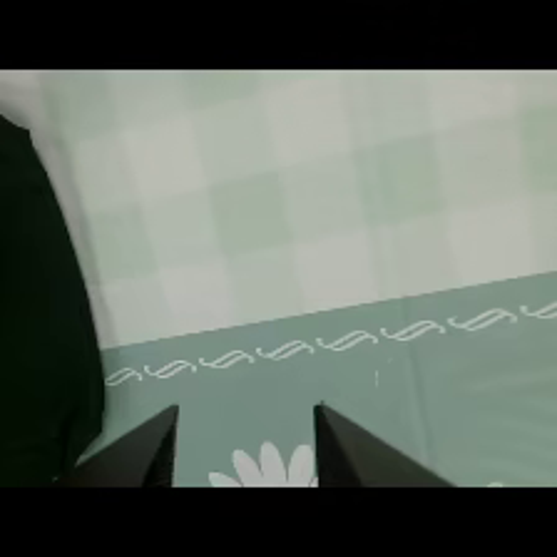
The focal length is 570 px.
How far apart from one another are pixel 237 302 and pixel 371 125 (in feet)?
0.395

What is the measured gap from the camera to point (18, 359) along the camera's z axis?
1.189 feet

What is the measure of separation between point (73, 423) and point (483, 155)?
0.287m

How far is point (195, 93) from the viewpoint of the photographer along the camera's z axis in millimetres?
308

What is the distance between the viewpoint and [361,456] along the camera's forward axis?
0.151 metres

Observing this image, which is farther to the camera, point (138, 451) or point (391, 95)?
point (391, 95)

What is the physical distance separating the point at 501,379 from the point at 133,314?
0.702ft

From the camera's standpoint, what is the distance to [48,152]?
1.090 ft

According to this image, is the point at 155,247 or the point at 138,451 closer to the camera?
the point at 138,451

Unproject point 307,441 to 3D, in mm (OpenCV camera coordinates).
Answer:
(39, 78, 339)

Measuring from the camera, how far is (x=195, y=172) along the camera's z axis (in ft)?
1.045

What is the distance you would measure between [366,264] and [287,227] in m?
0.049

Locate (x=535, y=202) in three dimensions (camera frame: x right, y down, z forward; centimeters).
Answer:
(15.1, -5.5, 29.5)

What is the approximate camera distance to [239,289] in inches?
12.97

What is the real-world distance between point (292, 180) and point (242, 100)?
50 millimetres

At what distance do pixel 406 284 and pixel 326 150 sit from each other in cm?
8.5

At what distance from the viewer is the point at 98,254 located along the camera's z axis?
342 mm

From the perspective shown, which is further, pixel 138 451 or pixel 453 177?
pixel 453 177

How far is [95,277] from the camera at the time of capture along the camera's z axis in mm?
345

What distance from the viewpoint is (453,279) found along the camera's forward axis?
30.9 cm

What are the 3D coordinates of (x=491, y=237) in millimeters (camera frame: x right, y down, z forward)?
(132, -38, 302)
